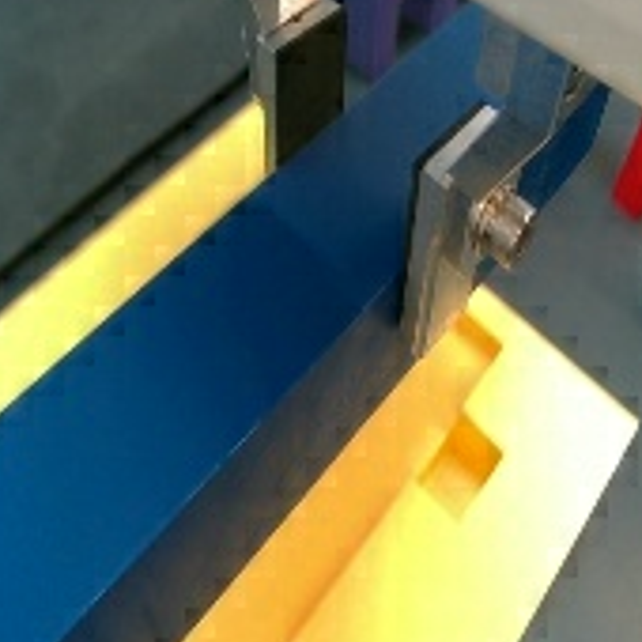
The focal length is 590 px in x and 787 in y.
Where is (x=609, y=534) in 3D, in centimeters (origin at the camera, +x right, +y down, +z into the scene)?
(13.8, 7.6, 27.6)

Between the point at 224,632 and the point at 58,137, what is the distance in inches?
9.84

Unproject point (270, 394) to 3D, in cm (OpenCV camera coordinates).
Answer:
(-1.0, 1.0, 11.0)

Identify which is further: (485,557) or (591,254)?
(591,254)

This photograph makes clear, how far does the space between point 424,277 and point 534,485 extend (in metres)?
0.14

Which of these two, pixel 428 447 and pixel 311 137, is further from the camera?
pixel 428 447

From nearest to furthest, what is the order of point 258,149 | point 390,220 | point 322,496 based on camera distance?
1. point 390,220
2. point 322,496
3. point 258,149

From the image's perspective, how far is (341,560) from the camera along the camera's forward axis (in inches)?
8.90

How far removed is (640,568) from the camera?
0.27 meters

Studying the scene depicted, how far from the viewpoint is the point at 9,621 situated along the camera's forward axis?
89 mm

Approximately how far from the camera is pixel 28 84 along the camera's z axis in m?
0.35

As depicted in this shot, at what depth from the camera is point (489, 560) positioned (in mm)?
216

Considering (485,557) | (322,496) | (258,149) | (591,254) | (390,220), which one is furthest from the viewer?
(591,254)

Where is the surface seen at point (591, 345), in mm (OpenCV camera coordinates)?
(150, 10, 326)

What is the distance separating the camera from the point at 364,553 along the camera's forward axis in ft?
0.71

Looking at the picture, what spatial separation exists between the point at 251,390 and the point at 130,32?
32.6 centimetres

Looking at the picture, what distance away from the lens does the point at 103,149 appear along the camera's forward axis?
0.37 m

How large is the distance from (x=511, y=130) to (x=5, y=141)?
1.044 feet

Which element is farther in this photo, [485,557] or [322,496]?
[322,496]

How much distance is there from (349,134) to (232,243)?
3.8 centimetres

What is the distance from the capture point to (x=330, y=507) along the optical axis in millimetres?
236

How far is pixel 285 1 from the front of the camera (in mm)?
130
